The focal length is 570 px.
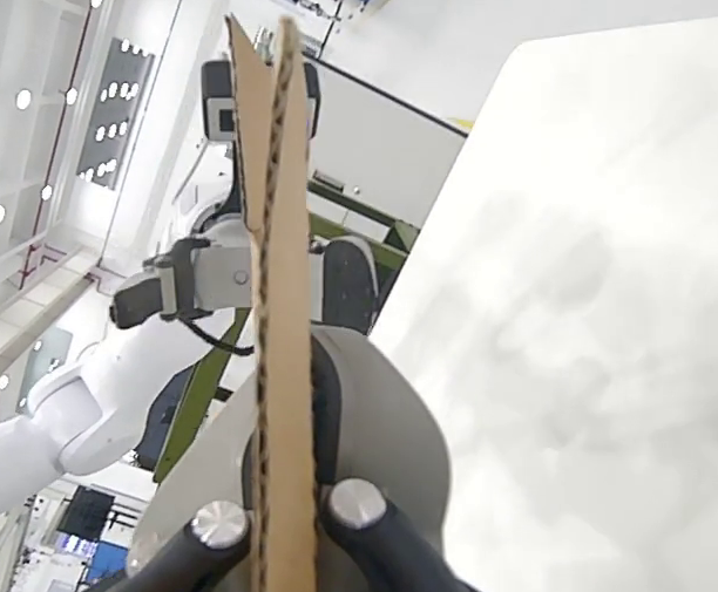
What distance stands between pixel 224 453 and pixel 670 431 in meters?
0.246

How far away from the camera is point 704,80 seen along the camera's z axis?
1.114ft

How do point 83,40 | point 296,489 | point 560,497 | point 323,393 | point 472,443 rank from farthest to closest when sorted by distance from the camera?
point 83,40, point 472,443, point 560,497, point 323,393, point 296,489

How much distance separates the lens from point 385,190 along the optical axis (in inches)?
65.50

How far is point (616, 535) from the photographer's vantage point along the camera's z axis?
0.269 meters

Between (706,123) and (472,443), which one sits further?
(472,443)

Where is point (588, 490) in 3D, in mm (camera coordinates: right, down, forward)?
(123, 103, 298)

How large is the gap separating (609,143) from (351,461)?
1.223 feet

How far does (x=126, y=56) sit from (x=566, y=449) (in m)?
6.867

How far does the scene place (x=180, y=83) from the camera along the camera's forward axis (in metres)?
6.057

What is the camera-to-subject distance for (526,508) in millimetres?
337

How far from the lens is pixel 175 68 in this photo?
601.2 cm

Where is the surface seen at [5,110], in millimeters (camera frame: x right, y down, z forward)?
(-3679, -1960, 5658)

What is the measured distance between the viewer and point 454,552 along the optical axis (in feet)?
1.278

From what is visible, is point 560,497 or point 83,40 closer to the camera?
point 560,497

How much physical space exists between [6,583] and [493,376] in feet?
18.515

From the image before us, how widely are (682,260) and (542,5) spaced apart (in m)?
2.010

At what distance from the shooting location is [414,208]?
168.8 cm

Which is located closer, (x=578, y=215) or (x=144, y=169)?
(x=578, y=215)

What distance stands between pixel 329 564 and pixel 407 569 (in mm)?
13

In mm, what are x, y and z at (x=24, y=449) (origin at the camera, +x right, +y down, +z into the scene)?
(-360, 160, 553)

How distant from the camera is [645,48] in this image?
1.310ft

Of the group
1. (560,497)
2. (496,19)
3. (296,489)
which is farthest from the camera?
(496,19)
